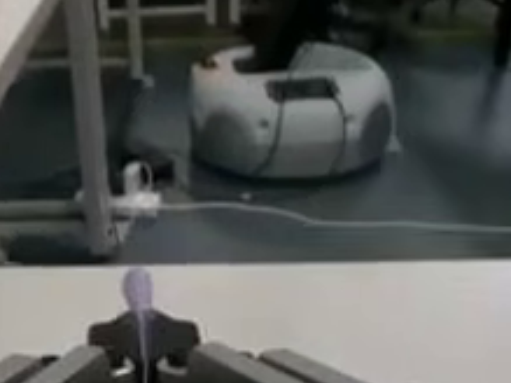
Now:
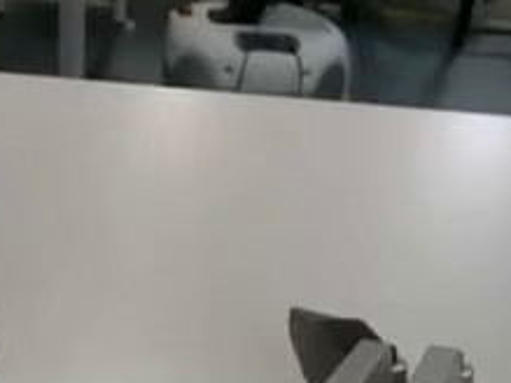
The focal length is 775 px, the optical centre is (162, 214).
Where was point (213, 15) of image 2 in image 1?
[239, 64]
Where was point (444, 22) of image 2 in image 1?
[480, 37]
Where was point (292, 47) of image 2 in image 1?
[330, 92]
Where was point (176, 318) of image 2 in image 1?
out of view
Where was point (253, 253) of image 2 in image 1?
out of view
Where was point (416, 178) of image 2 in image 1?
out of view
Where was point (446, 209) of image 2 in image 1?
out of view
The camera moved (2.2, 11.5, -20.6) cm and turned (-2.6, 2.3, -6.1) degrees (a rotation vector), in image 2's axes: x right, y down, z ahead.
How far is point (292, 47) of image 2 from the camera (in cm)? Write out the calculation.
Same point in image 1: (330, 92)
Lens distortion: small
Without the rotation = (330, 92) rotated by (2.6, -2.3, 6.1) degrees = (313, 74)
Parallax in y = 74 − 47 = 27 px
Pixels from centre = 74 − 214 = -140 px
Depth = (focal length × move down − pixels from centre × move ahead) ÷ parallax = (775 × 11.5 − (-140) × (-20.6)) ÷ 27 = (8912.5 − 2884) ÷ 27 = 6028.5 ÷ 27 = 223.3 cm
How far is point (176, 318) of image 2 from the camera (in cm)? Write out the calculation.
Same point in image 1: out of view, so can't triangulate
Depth by eye ≈ 38.5 cm
